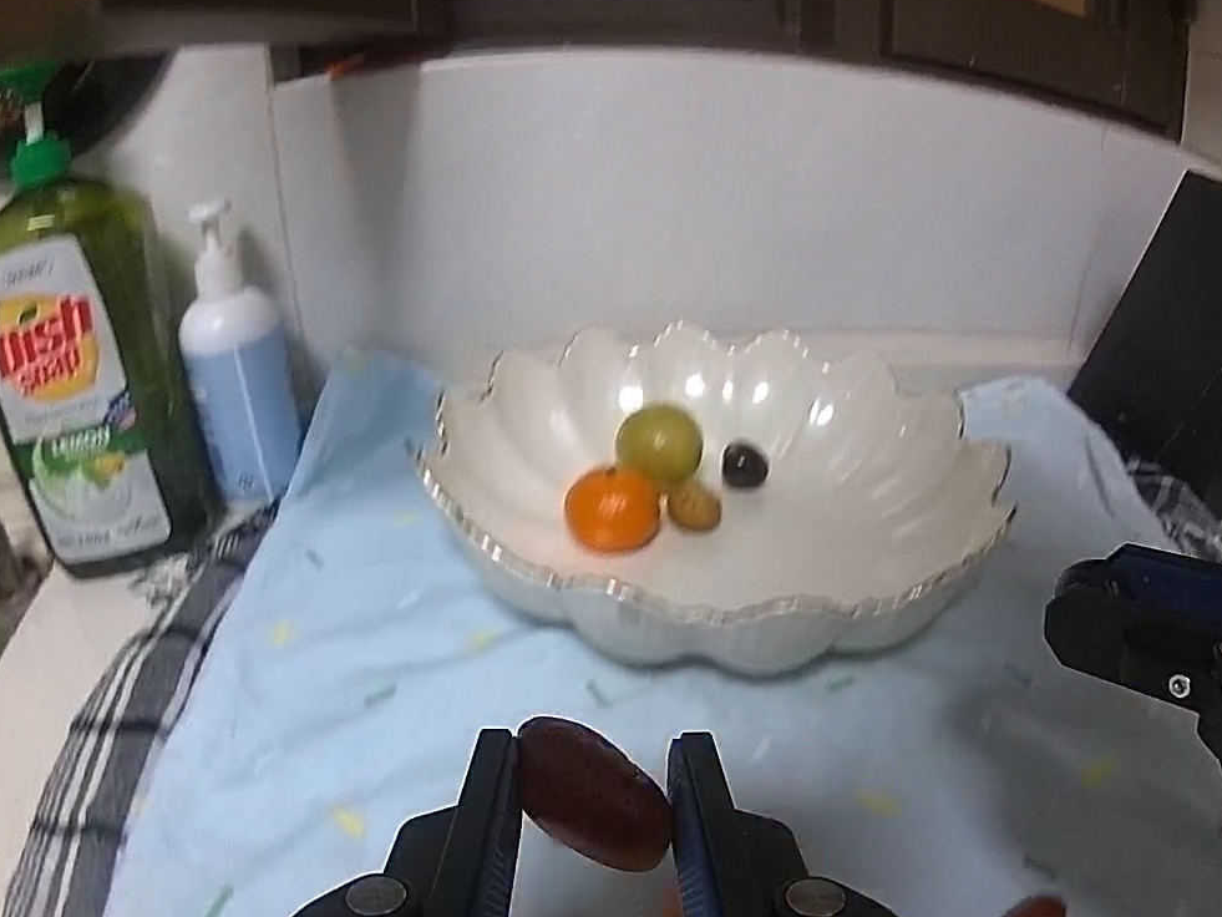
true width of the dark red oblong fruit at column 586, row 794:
17 mm
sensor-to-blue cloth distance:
264 mm
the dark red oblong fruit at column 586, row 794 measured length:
29 mm
